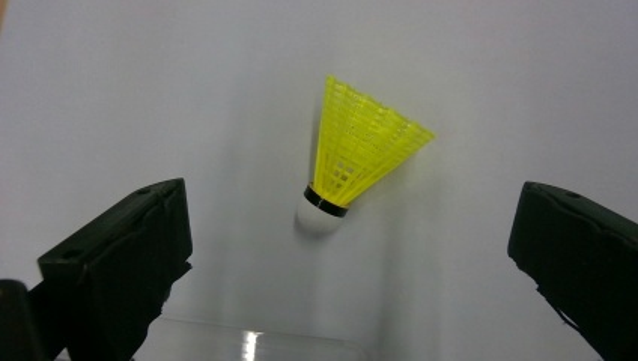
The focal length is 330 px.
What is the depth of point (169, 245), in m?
0.078
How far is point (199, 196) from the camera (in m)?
0.216
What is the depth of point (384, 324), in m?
0.182
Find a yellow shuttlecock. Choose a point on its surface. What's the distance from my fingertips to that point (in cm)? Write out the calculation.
Where the fingertips would meet: pixel (346, 202), depth ≈ 11.4 cm
Yellow shuttlecock: pixel (369, 137), depth ≈ 16.6 cm
Ahead = object depth − fingertip depth = 16.6 − 11.4 = 5.2 cm
Right of the fingertips ≈ 1.6 cm
Down from the fingertips ≈ -2.9 cm
Distance = √(ahead² + right² + down²) = √(5.2² + 1.6² + (-2.9)²) = 6.2 cm
